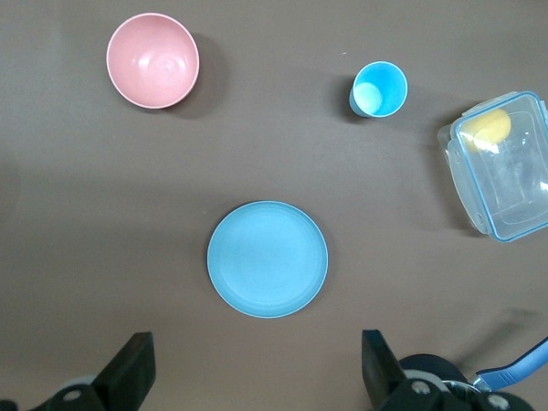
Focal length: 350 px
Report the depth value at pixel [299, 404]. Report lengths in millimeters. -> 638 millimetres
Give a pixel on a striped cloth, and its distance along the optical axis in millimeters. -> not found
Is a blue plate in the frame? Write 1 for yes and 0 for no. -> 1
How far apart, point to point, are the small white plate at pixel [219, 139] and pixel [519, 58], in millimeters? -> not in this picture
